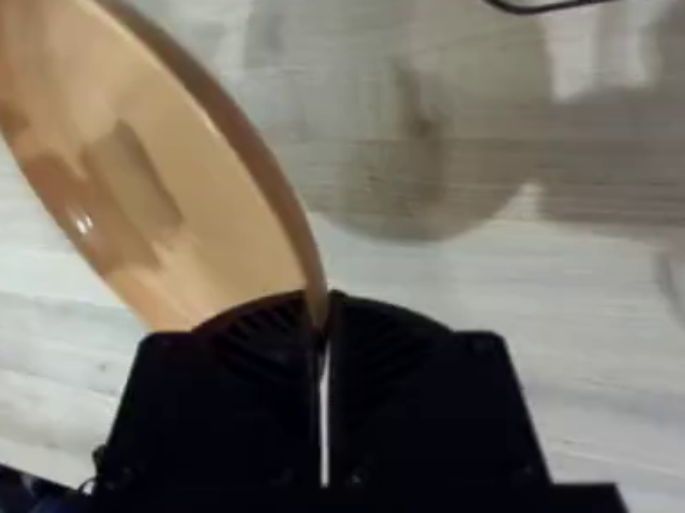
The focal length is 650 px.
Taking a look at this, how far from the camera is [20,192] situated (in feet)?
1.787

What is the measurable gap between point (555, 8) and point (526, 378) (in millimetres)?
208

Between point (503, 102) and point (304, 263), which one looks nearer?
point (304, 263)

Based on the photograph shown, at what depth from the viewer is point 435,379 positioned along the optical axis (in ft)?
0.519

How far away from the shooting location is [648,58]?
1.007 feet

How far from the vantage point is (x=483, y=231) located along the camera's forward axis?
1.225ft

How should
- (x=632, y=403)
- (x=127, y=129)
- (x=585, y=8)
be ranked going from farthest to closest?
(x=632, y=403), (x=585, y=8), (x=127, y=129)

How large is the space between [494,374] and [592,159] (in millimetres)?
210

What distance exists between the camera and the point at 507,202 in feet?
1.186

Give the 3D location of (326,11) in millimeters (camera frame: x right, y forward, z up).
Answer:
(-9, 367, 139)

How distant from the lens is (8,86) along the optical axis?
0.723 feet

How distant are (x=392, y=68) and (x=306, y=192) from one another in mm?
98

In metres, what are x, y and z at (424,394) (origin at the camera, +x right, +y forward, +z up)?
(0.019, 0.154, -0.032)

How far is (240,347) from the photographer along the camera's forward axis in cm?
16.8

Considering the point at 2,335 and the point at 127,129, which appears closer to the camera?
the point at 127,129

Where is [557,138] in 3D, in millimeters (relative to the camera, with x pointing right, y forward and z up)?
(109, 338, 60)

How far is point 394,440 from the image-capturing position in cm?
14.0

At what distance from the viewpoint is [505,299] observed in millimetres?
383

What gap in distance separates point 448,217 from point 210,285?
0.182 metres

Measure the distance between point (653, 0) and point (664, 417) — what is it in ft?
0.714

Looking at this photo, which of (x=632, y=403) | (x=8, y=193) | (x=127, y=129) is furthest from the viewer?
(x=8, y=193)

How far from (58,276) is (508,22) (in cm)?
43.0

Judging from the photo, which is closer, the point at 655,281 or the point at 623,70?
the point at 623,70
